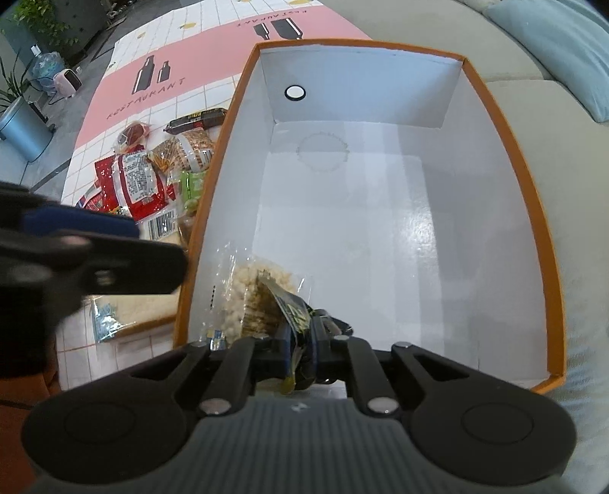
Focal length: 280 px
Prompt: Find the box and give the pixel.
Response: (533, 198)

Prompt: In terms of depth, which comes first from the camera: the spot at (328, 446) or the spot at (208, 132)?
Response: the spot at (328, 446)

